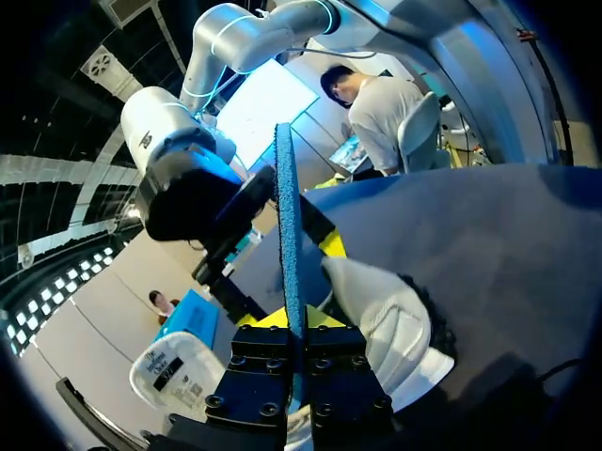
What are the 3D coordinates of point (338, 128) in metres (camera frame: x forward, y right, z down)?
(1.779, 0.385, -1.015)

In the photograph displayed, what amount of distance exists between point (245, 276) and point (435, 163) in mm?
1097

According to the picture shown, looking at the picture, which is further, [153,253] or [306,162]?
[153,253]

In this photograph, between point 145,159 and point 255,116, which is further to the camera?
point 255,116

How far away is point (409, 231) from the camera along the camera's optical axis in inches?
9.70

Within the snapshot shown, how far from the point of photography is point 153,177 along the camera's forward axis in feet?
0.314

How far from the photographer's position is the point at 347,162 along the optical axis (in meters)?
1.361

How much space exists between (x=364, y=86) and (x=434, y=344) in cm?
92.0

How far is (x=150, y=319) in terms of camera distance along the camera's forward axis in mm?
1664

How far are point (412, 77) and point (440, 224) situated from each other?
234.9cm

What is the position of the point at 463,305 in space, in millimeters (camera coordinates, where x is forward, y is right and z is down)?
(119, 142, 66)

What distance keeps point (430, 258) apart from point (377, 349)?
153 mm

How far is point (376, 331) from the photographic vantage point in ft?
0.274

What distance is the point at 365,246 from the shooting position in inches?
12.13

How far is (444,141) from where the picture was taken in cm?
147.8

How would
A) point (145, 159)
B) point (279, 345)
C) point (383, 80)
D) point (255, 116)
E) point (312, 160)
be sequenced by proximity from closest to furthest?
point (279, 345), point (145, 159), point (383, 80), point (255, 116), point (312, 160)

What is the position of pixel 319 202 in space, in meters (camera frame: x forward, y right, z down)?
(0.698, 0.070, -0.097)

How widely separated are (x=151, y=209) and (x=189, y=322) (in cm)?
53.3

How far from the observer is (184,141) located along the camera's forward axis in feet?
0.534

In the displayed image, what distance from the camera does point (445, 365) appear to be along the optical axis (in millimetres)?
87

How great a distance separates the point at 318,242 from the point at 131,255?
2.833 m

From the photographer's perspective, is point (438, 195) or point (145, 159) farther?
point (438, 195)

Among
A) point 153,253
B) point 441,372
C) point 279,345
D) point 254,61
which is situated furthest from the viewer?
point 153,253
